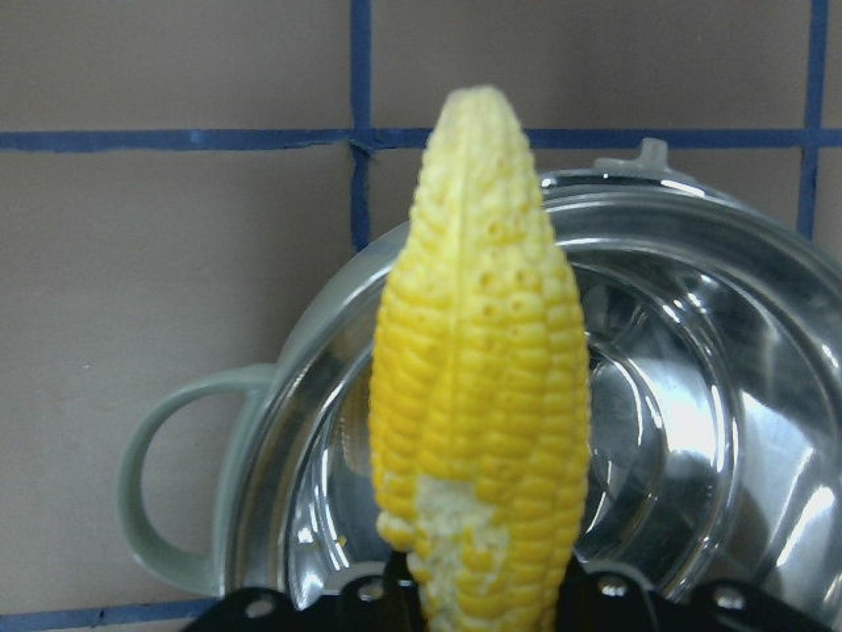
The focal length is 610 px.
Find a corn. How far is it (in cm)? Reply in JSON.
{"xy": [480, 411], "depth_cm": 10.2}
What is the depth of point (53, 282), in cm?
27.1
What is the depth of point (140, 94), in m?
0.264
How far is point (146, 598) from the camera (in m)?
0.296
